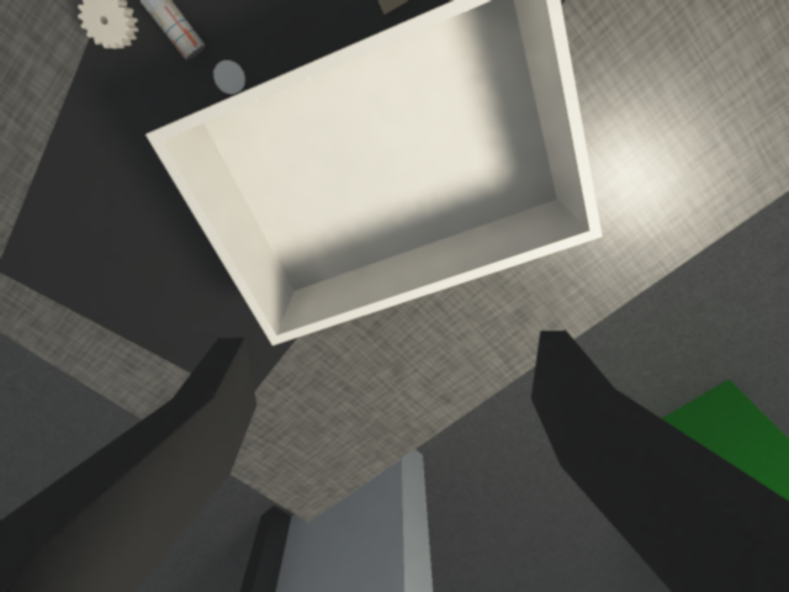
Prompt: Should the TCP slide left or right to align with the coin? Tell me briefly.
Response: Left, I think.

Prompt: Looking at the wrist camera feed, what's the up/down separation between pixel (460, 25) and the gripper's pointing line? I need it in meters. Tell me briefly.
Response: Should be 0.101 m up.

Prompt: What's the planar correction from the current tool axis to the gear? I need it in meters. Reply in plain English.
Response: 0.204 m to the left and 0.102 m up in the end effector's frame.

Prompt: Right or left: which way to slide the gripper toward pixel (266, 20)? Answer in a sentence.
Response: That's left.

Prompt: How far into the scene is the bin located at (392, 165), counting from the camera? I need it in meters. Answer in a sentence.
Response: It's about 0.403 m away.

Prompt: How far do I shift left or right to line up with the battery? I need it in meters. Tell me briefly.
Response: Estimate: 0.154 m to the left.

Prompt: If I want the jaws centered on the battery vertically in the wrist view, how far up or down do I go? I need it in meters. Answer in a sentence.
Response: Move 0.100 m up.

